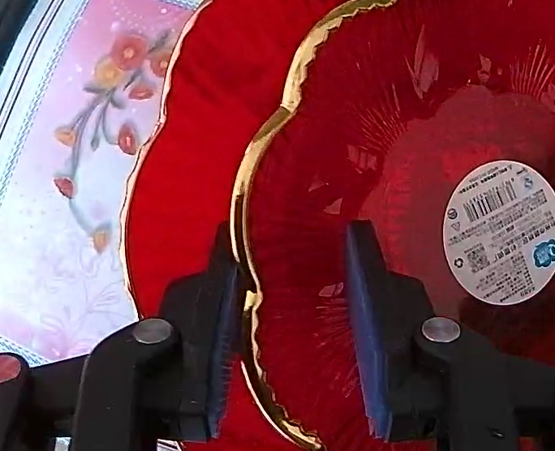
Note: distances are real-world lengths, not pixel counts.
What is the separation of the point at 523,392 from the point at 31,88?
6.28 inches

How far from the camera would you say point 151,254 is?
0.11m

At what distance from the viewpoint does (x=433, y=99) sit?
13.5 cm

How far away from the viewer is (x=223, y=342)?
0.279 ft

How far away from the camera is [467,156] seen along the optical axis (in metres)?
0.14

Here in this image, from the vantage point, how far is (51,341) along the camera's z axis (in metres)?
0.14

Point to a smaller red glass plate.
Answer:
(504, 108)

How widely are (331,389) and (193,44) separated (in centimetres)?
8.8

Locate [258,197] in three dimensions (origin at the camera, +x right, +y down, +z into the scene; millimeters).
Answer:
(-4, -6, 106)

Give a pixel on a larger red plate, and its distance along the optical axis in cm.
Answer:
[220,108], 11.1 cm

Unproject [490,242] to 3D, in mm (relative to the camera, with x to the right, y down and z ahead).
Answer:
(62, 7, 138)

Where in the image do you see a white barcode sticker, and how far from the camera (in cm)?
(504, 243), 13.8 cm

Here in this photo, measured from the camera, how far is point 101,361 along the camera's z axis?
74 millimetres

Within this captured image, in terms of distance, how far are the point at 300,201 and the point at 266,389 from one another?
4.4 cm

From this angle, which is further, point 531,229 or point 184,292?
point 531,229

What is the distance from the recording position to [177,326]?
0.09 meters

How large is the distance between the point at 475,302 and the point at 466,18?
3.21 inches

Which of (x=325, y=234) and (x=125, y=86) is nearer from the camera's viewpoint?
(x=325, y=234)

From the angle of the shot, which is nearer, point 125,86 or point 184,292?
point 184,292

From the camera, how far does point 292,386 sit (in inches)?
4.30
